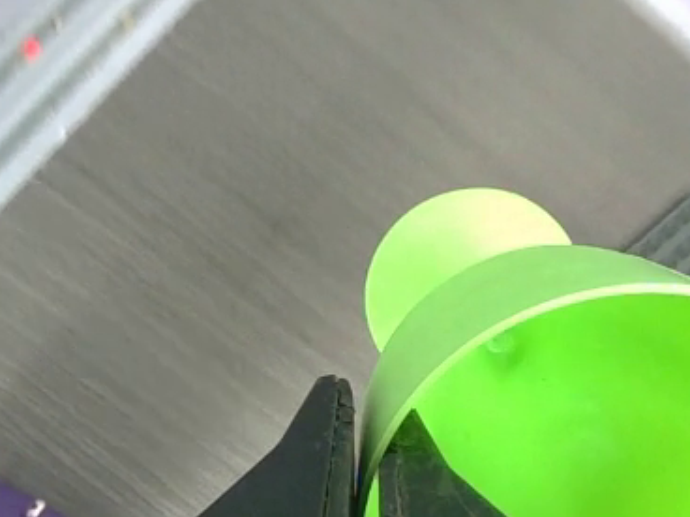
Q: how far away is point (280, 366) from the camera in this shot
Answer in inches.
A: About 17.2 inches
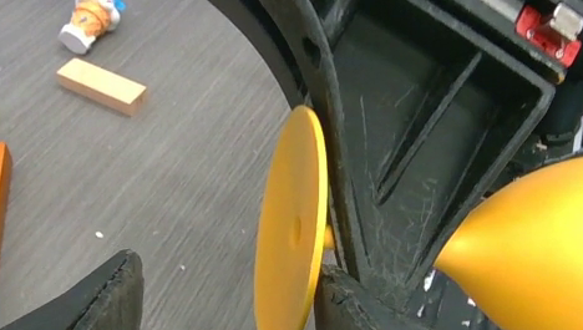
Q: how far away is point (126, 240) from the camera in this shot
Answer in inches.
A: About 13.8 inches
